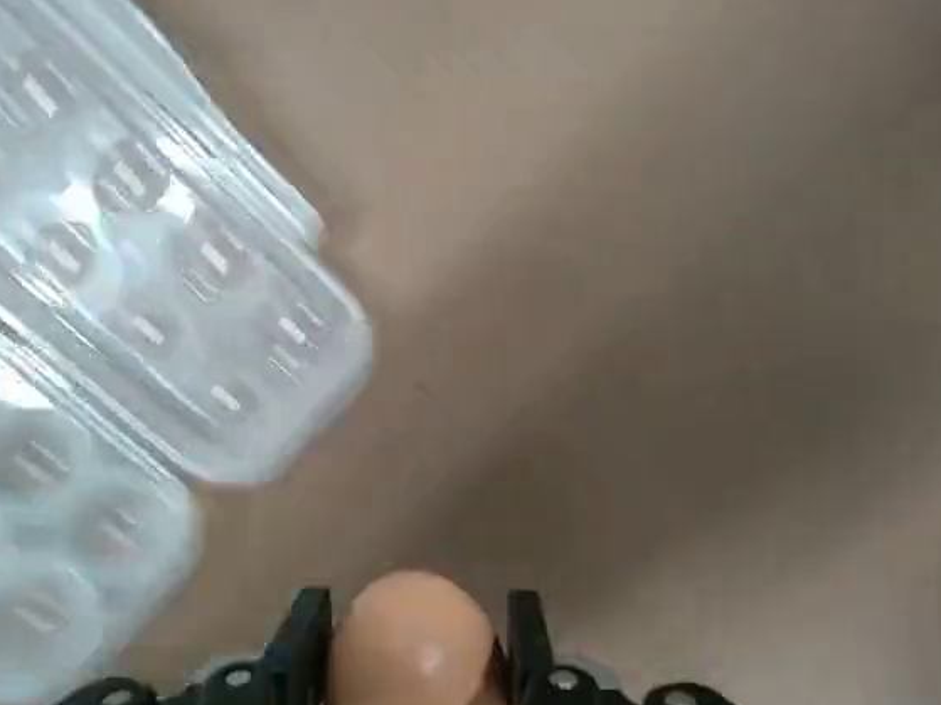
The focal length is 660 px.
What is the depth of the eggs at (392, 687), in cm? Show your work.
Real span ~ 3.5 cm
Edge pixels: (329, 687), (499, 687)
Apparent span = 499 - 329 = 170 px
Depth = focal length * real span / apparent span = 660 * 3.5 / 170 = 13.6 cm
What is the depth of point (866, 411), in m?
0.345
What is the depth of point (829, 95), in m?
0.303
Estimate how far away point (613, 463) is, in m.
0.337
